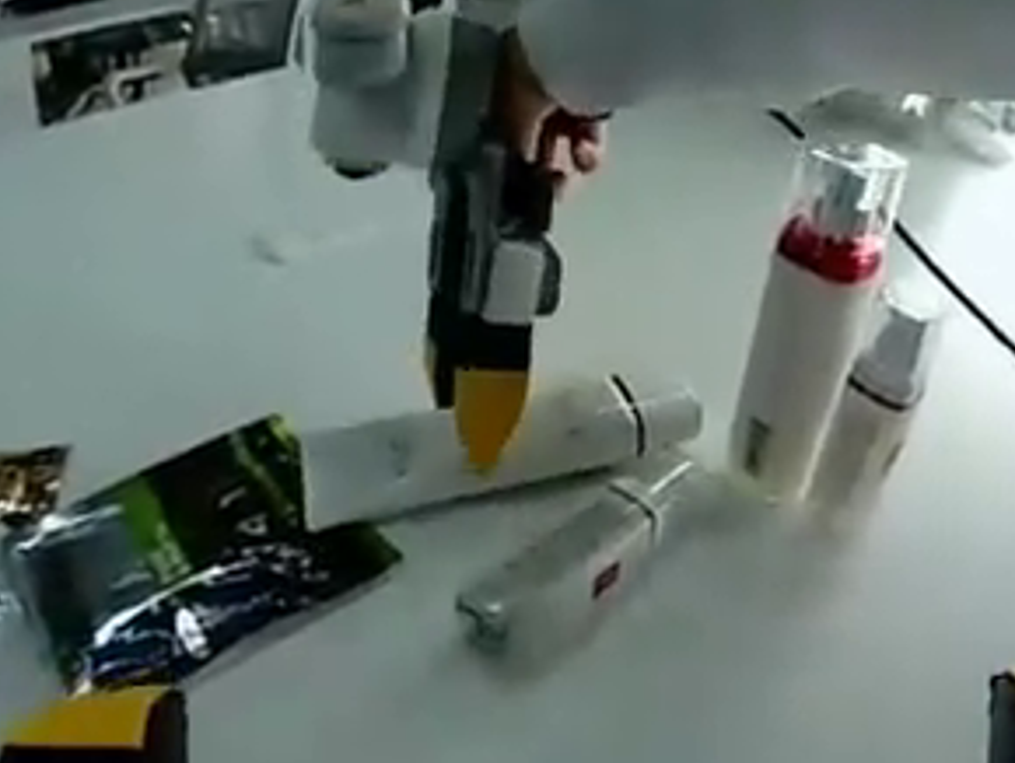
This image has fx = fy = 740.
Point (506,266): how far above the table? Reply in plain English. Measured up from the table, point (506,266) is at 10.8 centimetres.
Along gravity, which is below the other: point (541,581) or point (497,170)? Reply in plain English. Of point (541,581) and point (497,170), point (541,581) is lower.
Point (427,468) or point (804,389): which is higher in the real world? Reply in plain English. The one that's higher is point (804,389).
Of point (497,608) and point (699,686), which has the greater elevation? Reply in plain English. Of point (497,608) and point (699,686), point (497,608) is higher.
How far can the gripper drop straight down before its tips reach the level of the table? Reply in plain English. The tool tip's height over the table is 12.8 centimetres.
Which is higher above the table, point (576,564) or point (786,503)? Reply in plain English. Of point (576,564) and point (786,503), point (576,564) is higher.
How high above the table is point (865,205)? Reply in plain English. Measured up from the table, point (865,205) is at 14.7 centimetres.
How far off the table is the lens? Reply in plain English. The camera is 23.8 centimetres above the table.
